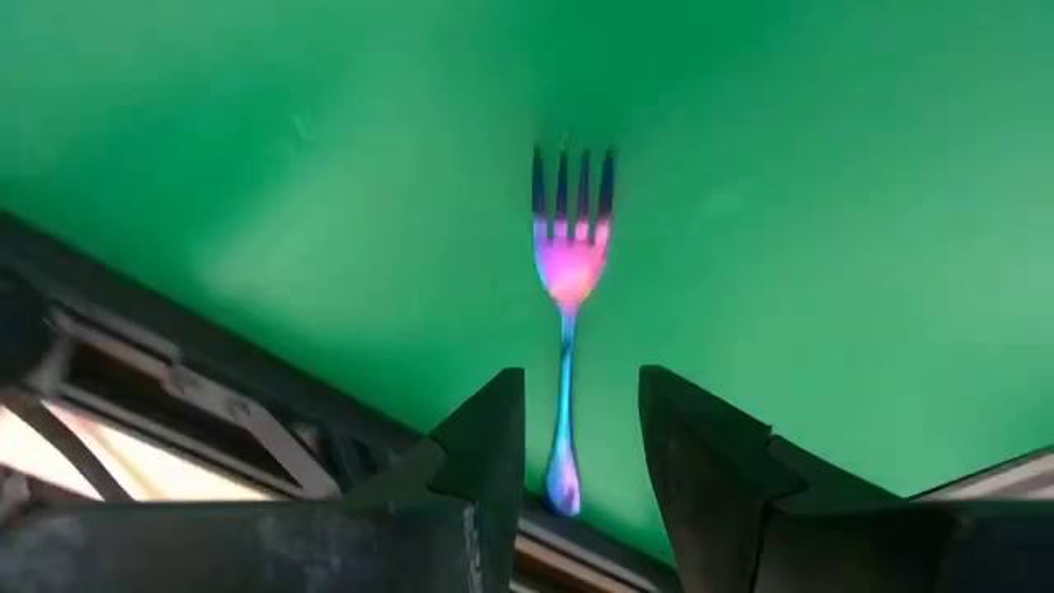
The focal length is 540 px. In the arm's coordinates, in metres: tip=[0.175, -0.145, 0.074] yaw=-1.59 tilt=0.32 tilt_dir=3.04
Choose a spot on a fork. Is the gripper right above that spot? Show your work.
Fork: at (568, 241)
Where the gripper would land: (569, 186)
Error right in the image: about 0.000 m
Error up in the image: about -0.020 m
Image right, in the arm's axes = (cos(yaw), sin(yaw)) = (cos(-1.59), sin(-1.59)) = (-0.019, -1.000)
Image up, in the arm's axes = (-sin(yaw), cos(yaw)) = (1.000, -0.019)
Move = error right * image right + error up * image up = 0.000 * (-0.019, -1.000) + (-0.020) * (1.000, -0.019) = (-0.020, 0.000) m
Target = tip + move = (0.175, -0.145) + (-0.020, 0.000) = (0.155, -0.145) m
Distance to move = sqrt((-0.020)^2 + 0.000^2) = 0.02000 m
Lined up (within 0.02 m)? 0.02000 >= 0.02, so no
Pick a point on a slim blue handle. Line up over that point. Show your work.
Slim blue handle: at (562, 476)
Where the gripper would land: (569, 186)
Error right in the image: about 0.002 m
Error up in the image: about -0.163 m
Image right, in the arm's axes = (cos(yaw), sin(yaw)) = (cos(-1.59), sin(-1.59)) = (-0.019, -1.000)
Image up, in the arm's axes = (-sin(yaw), cos(yaw)) = (1.000, -0.019)
Move = error right * image right + error up * image up = 0.002 * (-0.019, -1.000) + (-0.163) * (1.000, -0.019) = (-0.163, 0.001) m
Target = tip + move = (0.175, -0.145) + (-0.163, 0.001) = (0.012, -0.144) m
Distance to move = sqrt((-0.163)^2 + 0.001^2) = 0.163 m
Lined up before moving (within 0.02 m)? 0.163 >= 0.02, so no
